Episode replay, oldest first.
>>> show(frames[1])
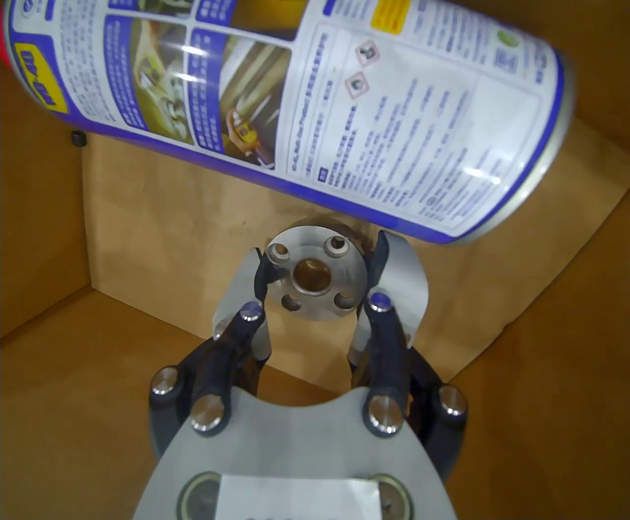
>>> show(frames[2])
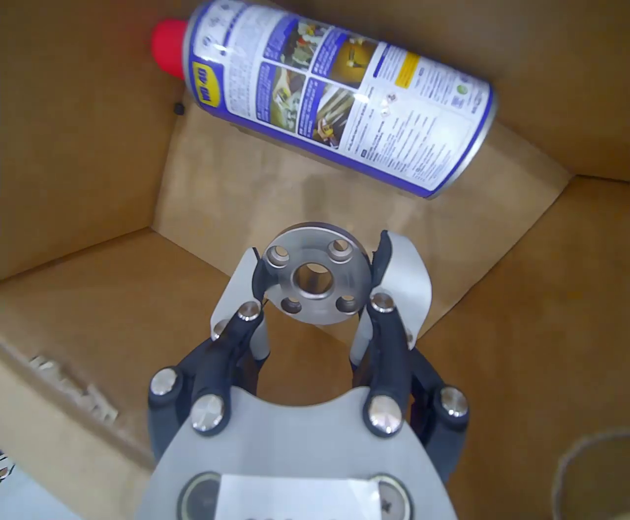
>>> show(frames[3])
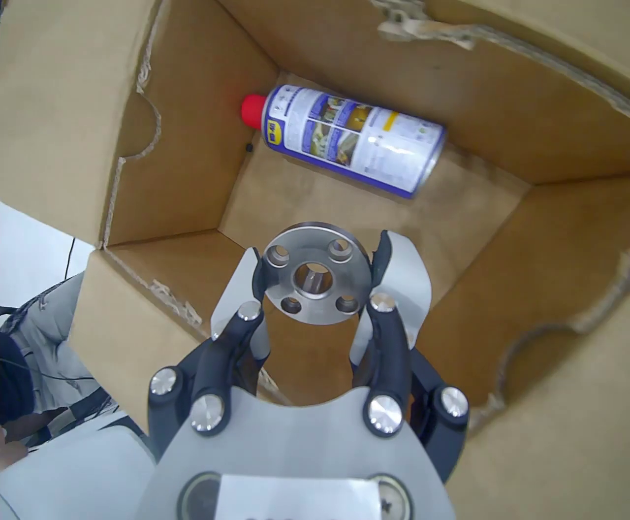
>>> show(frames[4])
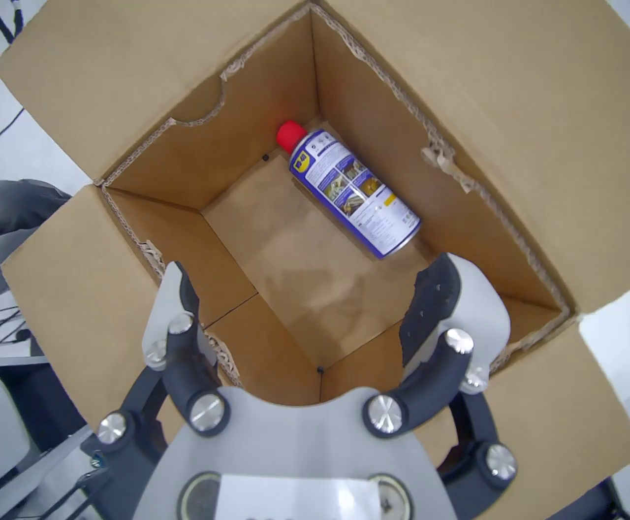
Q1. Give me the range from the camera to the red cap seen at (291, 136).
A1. Approximately 0.277 meters.

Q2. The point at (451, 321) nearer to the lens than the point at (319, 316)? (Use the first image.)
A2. No

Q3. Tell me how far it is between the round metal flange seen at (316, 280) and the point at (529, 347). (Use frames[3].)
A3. Somewhere around 0.122 meters.

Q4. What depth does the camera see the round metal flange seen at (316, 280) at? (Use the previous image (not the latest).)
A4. That's 0.126 meters.

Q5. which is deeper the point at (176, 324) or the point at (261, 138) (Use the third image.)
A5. The more distant is the point at (261, 138).

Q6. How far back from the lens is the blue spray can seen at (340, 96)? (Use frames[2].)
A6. I'd say 0.110 meters.

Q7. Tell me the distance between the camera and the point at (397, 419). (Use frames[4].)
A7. 0.055 meters or so.

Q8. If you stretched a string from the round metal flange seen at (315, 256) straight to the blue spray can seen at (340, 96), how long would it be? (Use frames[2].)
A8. Best guess: 0.078 meters.

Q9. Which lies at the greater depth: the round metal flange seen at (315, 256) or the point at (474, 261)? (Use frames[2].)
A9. Looks like the point at (474, 261).

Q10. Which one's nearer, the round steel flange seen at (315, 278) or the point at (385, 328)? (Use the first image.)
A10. It looks like the point at (385, 328) is nearer.

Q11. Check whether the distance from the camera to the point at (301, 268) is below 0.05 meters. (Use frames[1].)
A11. No

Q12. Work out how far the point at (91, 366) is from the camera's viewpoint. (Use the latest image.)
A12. It's roughly 0.176 meters from the lens.

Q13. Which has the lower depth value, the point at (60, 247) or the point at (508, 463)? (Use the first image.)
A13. That would be the point at (508, 463).

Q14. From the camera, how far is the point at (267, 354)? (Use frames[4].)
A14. Estimated at 0.243 meters.

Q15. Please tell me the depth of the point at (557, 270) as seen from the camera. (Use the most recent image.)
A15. It's 0.146 meters away.

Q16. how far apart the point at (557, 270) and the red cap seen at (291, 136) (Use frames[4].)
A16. Around 0.274 meters, point to point.

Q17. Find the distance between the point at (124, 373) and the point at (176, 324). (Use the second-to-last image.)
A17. Around 0.084 meters, point to point.

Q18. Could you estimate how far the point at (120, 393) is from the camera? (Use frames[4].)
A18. It's roughly 0.174 meters from the lens.

